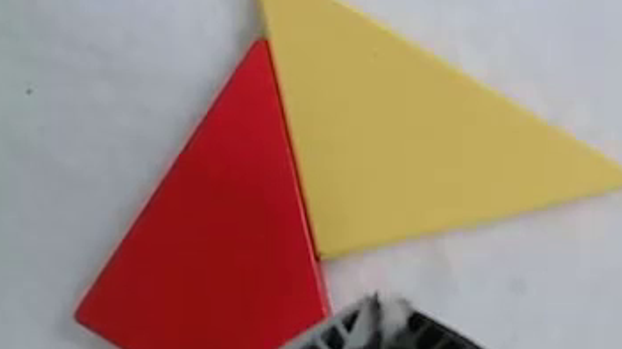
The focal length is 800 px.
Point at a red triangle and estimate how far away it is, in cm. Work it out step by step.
Pixel: (215, 245)
Opposite edges: (165, 176), (321, 280)
Span in the image = sqrt((321 - 165)^2 + (280 - 176)^2) = 187 px
Real span: about 3.6 cm
Depth = focal length * real span / span in the image = 800 * 3.6 / 187 = 15.4 cm
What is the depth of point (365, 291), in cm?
15.9
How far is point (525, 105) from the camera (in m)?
0.163
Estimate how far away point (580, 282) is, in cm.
16.0
